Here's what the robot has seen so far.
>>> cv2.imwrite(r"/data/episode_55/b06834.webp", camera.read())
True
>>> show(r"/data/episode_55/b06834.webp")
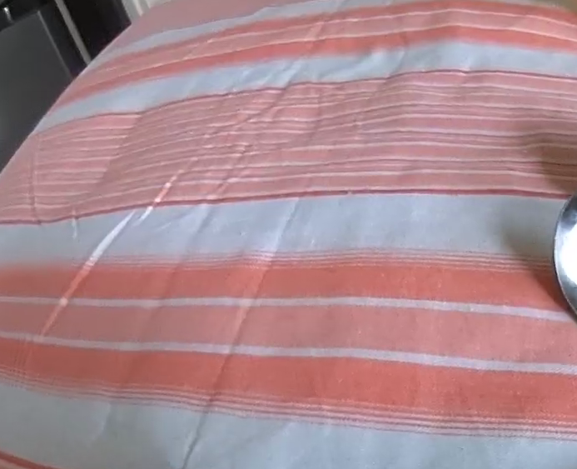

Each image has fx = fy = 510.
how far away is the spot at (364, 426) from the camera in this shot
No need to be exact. 119mm.
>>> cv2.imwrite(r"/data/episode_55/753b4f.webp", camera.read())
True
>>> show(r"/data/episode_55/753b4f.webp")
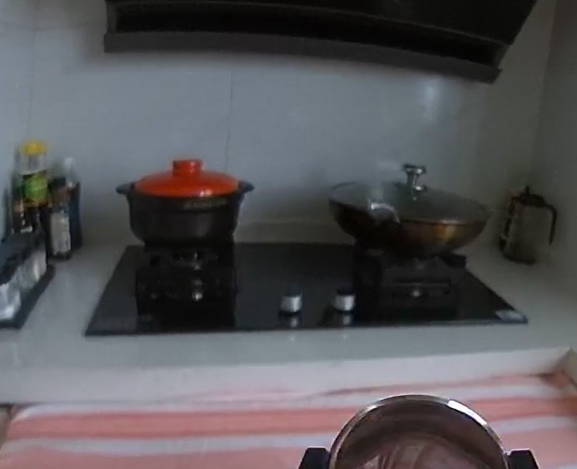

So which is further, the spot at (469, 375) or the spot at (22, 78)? The spot at (22, 78).
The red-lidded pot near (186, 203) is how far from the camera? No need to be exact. 852mm.
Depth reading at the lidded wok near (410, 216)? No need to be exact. 859mm.
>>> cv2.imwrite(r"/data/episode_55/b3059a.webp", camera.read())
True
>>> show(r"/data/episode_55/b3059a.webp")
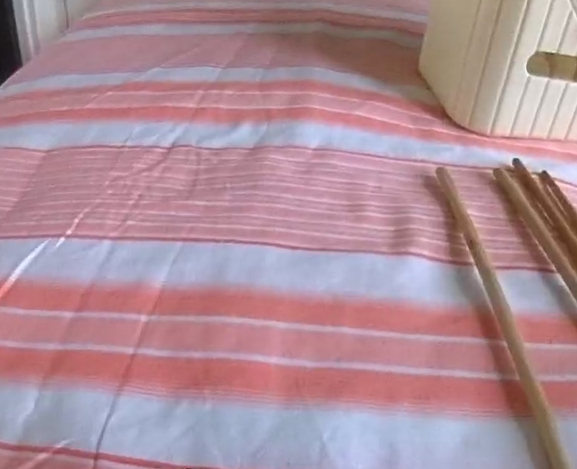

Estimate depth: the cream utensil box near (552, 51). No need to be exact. 279mm.
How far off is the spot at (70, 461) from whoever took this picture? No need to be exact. 160mm.
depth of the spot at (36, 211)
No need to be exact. 265mm.
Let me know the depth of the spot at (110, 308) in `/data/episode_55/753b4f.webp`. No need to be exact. 823mm.
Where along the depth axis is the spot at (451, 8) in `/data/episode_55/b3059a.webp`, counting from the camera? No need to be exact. 325mm.
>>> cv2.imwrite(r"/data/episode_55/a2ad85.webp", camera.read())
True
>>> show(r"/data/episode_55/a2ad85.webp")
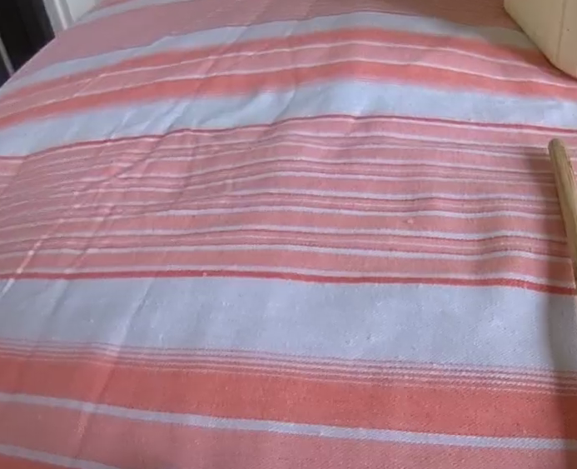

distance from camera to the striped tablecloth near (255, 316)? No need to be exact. 142mm.
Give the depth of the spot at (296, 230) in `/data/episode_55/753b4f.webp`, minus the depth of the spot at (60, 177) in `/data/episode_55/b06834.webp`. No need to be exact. 985mm.
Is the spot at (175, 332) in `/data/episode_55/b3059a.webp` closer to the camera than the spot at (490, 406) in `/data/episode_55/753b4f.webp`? Yes.
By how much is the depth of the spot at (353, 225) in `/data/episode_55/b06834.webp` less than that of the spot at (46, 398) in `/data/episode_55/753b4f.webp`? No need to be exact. 483mm.
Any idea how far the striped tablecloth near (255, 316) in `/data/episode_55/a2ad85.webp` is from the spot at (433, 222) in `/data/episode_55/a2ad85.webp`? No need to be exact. 61mm.
